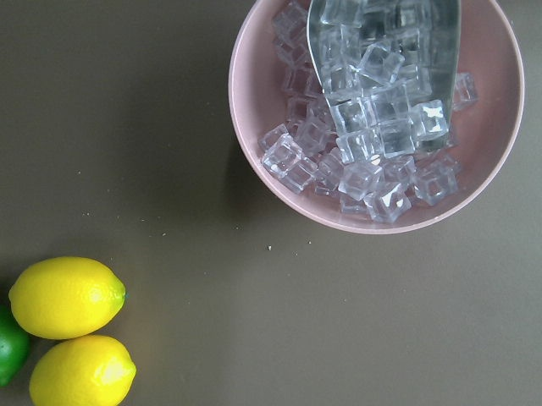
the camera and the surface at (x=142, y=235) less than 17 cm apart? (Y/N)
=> N.
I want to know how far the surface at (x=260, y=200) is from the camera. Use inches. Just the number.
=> 14.2
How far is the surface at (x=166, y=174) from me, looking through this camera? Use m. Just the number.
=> 0.361
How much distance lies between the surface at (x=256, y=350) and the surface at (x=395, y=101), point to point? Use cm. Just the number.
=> 24.6
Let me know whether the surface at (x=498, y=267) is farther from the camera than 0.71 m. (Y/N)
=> N.
